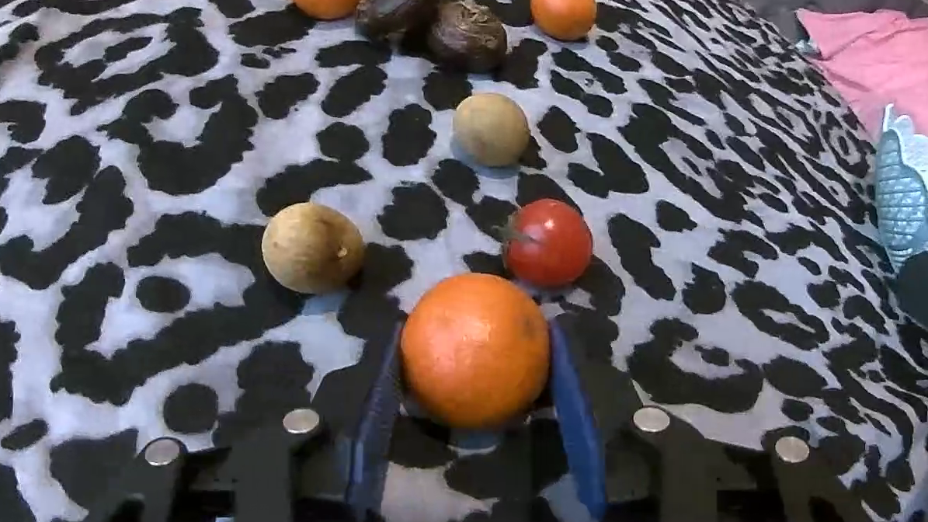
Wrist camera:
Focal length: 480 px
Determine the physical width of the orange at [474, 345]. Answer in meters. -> 0.035 m
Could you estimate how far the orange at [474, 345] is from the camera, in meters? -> 0.102 m
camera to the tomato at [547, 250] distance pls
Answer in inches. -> 5.5 in
